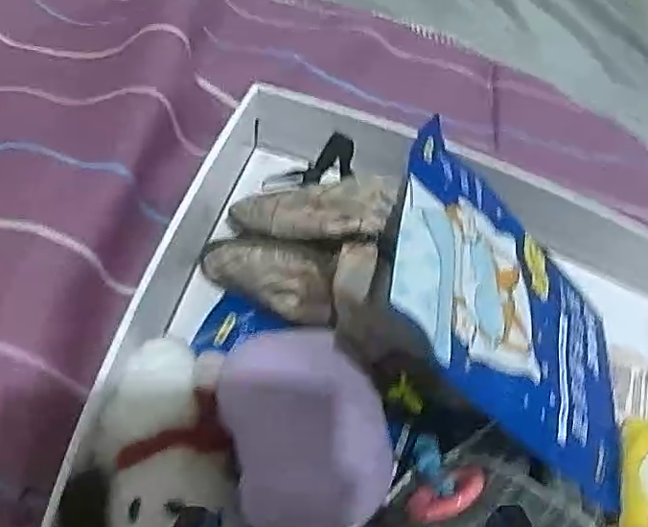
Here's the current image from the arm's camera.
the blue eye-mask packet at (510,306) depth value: 7.2 in.
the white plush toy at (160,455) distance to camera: 6.2 in.
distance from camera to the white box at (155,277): 7.4 in.
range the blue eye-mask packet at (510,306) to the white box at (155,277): 4.5 in.
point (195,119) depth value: 10.6 in.
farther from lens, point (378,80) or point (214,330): Point (378,80).
